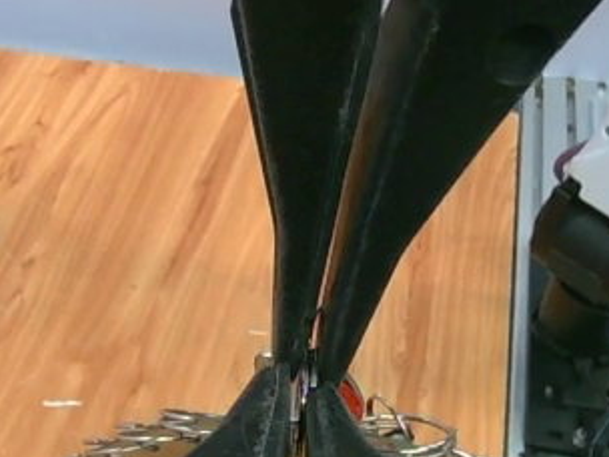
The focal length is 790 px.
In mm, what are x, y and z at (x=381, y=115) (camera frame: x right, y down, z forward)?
(11, -16, 112)

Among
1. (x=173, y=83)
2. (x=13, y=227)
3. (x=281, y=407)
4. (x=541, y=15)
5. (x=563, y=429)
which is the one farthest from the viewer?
(x=173, y=83)

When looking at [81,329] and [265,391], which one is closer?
[265,391]

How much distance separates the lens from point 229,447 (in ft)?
0.33

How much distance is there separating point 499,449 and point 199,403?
0.660 ft

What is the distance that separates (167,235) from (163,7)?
29.1 centimetres

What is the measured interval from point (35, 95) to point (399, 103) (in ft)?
2.33

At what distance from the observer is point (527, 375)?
53.5cm

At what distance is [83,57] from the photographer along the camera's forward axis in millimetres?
869

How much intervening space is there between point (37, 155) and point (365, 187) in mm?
627

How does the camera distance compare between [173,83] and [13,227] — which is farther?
[173,83]

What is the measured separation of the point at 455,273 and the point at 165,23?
41.5 cm

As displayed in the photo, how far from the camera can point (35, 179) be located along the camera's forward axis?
2.205 ft

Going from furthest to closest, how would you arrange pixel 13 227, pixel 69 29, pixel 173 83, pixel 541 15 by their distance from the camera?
pixel 69 29, pixel 173 83, pixel 13 227, pixel 541 15

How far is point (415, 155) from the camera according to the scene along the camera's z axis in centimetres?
11.2

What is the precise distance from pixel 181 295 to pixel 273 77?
1.625 ft

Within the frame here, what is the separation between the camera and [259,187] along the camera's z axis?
67.0 cm

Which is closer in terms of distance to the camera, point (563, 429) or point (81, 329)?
point (563, 429)

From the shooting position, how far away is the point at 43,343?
555 millimetres

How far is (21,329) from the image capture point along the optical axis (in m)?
0.56

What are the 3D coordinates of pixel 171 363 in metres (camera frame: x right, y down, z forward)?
(-0.094, 0.095, 0.544)

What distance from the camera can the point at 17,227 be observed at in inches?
24.94

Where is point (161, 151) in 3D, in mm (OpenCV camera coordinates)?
(-127, -67, 699)
